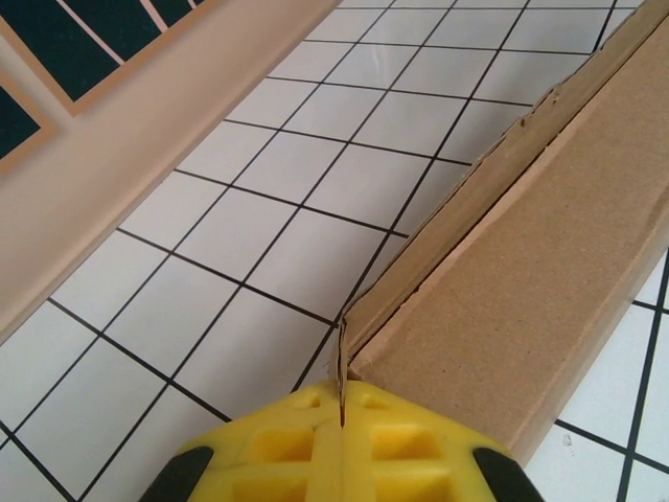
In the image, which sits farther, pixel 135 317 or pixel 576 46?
pixel 576 46

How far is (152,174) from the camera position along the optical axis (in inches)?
20.27

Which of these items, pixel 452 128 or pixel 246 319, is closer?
pixel 246 319

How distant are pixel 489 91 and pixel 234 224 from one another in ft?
1.023

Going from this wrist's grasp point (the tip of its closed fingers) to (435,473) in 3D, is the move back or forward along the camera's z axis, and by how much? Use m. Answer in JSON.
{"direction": "back", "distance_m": 0.035}

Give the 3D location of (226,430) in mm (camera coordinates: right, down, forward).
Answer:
(-18, 30, 70)

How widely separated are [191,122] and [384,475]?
0.567 m

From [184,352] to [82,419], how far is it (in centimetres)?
9.5

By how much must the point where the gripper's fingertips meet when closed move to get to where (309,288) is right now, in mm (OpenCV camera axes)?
(-21, -5, 260)

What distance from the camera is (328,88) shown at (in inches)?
21.10

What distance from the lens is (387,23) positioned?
0.602m

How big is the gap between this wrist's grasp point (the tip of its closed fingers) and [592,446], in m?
0.219

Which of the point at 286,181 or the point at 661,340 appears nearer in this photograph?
the point at 661,340

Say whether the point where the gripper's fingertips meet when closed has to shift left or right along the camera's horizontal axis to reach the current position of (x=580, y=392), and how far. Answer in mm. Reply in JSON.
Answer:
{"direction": "right", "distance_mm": 152}

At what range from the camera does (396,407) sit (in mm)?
78

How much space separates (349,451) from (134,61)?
53.3cm

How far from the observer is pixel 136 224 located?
46.5cm

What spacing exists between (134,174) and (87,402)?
0.278 m

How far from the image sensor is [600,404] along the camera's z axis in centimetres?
24.7

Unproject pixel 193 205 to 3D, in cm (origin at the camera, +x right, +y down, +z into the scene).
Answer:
(-15.4, -5.3, 45.9)

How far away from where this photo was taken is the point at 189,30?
20.39 inches

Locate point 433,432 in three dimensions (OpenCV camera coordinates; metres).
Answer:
(0.017, 0.030, 0.070)

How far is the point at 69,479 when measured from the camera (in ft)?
0.994

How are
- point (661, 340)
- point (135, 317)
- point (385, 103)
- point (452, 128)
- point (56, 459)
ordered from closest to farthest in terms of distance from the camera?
point (661, 340) → point (56, 459) → point (135, 317) → point (452, 128) → point (385, 103)

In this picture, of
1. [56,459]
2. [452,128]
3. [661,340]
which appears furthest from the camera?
[452,128]

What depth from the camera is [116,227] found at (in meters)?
0.471

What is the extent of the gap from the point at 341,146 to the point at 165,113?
0.236 meters
